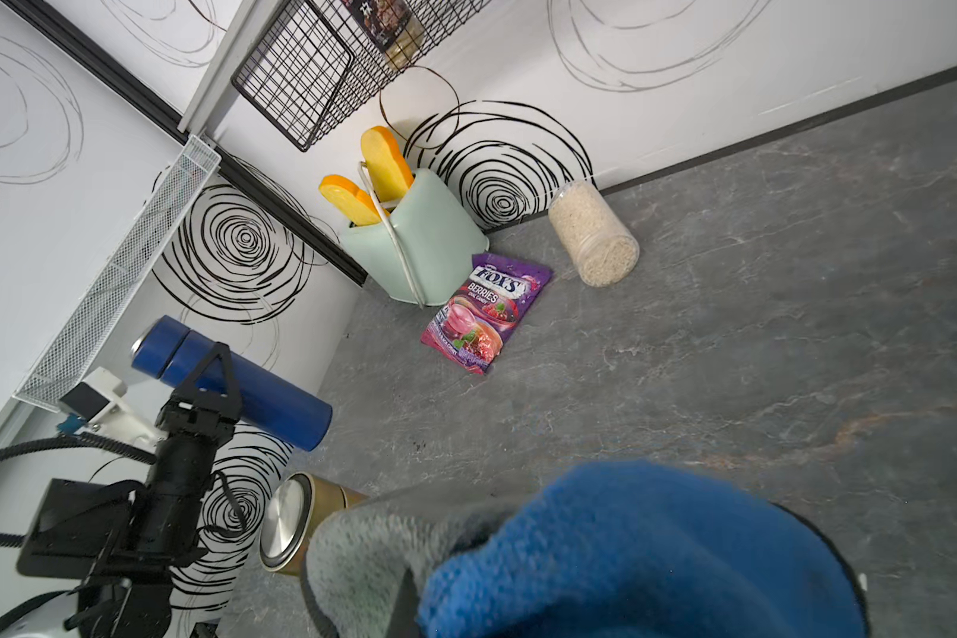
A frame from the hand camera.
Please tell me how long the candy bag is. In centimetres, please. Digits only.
16.1
